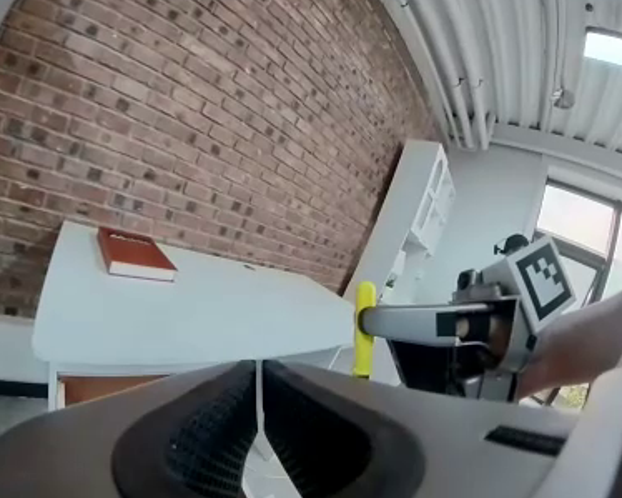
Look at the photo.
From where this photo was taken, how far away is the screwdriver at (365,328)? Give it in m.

Maybe 0.216 m.

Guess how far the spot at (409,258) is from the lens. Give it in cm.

I'd say 232.5 cm.

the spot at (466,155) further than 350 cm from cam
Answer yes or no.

No.

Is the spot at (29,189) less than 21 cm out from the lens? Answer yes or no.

No.

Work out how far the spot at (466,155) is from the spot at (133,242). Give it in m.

I'd say 3.244 m.

